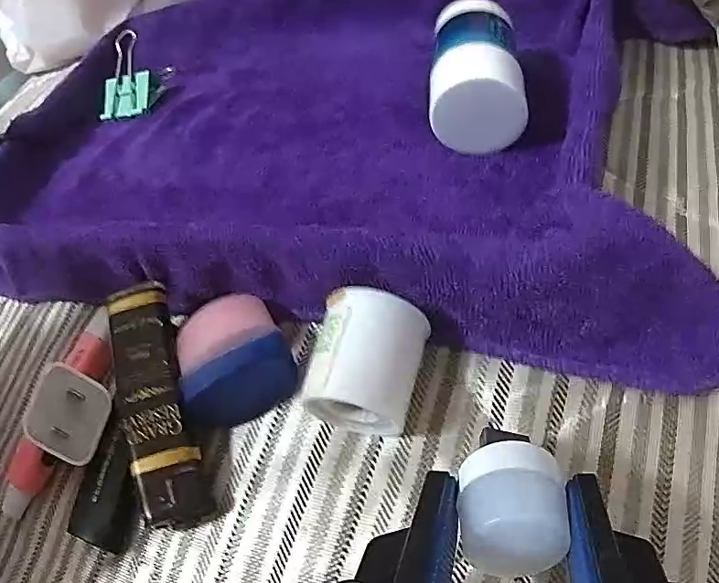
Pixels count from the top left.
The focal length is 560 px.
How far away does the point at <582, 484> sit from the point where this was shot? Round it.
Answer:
About 0.10 m.
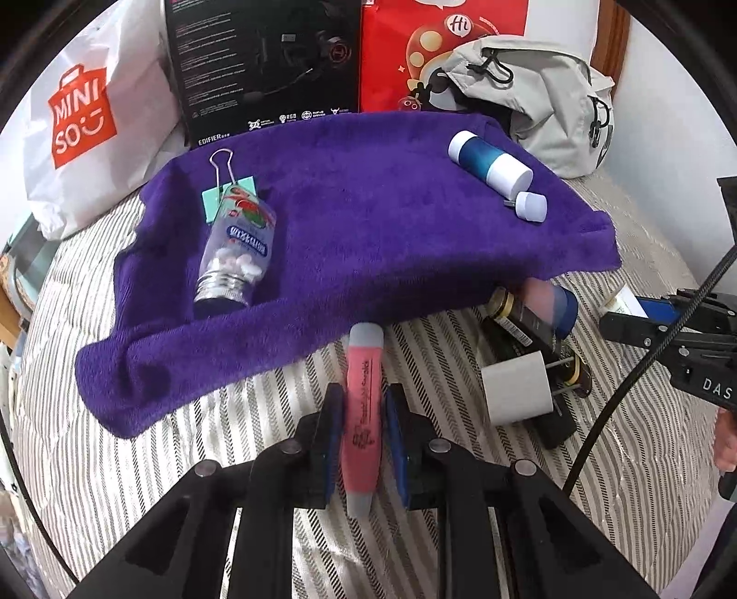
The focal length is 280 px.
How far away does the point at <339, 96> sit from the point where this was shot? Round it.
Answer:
About 0.26 m.
